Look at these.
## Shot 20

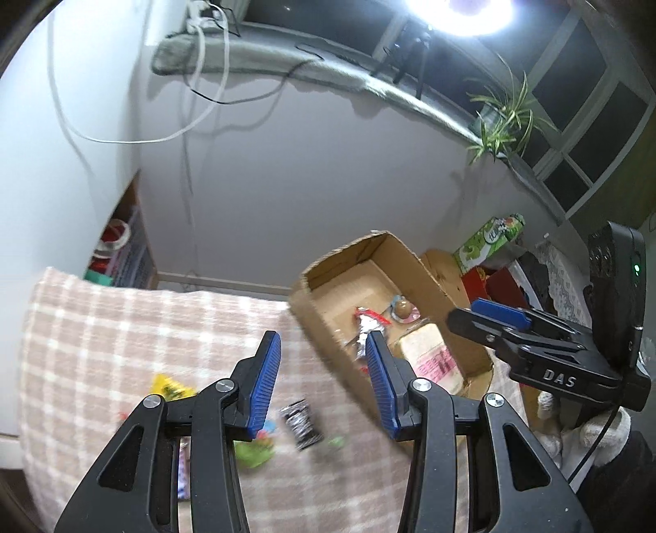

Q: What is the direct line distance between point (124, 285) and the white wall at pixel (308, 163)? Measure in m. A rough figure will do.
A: About 0.60 m, straight-line.
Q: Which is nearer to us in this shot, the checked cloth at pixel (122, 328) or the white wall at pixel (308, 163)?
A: It's the checked cloth.
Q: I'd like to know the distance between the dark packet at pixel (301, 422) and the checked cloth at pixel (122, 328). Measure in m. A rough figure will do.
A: They're about 0.21 m apart.
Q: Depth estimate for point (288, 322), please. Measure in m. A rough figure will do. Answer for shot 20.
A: The camera is 0.28 m from point (288, 322).
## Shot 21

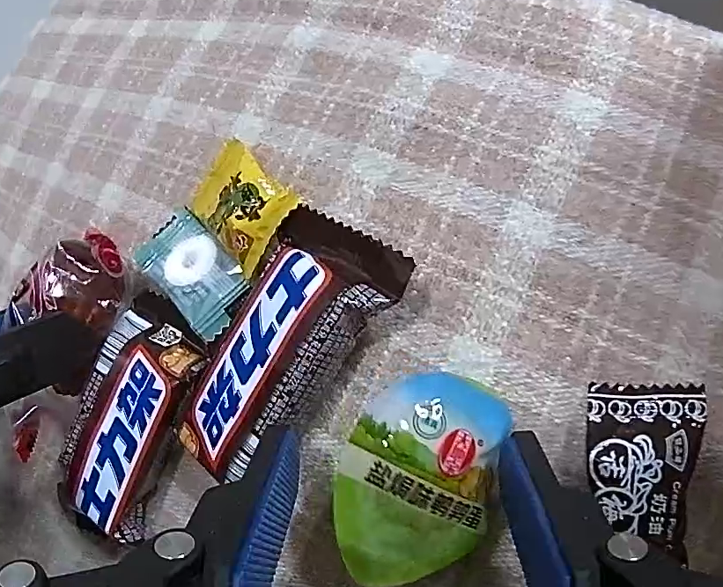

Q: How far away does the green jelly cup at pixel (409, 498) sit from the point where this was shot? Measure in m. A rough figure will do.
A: It's about 0.11 m away.
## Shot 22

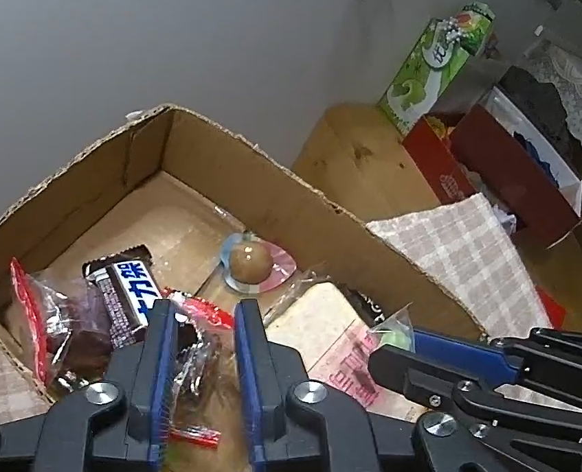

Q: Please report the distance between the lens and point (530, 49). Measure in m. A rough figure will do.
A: It's 0.99 m away.
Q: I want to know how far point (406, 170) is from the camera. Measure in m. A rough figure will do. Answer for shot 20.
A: Somewhere near 0.59 m.
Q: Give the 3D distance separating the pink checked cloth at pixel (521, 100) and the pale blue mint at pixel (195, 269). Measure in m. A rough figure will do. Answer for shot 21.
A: Somewhere around 0.11 m.
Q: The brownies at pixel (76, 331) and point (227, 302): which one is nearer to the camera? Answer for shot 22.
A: Pretty sure it's the brownies at pixel (76, 331).
